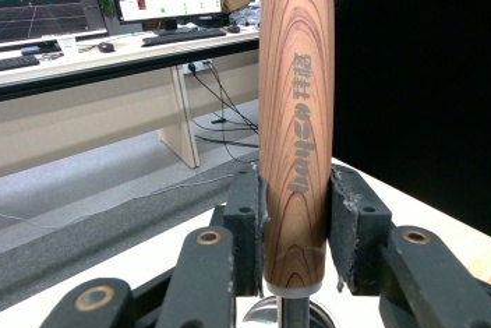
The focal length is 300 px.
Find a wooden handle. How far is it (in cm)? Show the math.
Pixel: (296, 43)
Endpoints: (260, 148), (331, 148)
Span in pixels = 331 - 260 = 71 px
Physical span: about 2.3 cm
Depth = focal length * physical span / span in pixels = 300 * 2.3 / 71 = 9.7 cm
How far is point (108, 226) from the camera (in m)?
1.404
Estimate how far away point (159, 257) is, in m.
0.497
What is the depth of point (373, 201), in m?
0.083
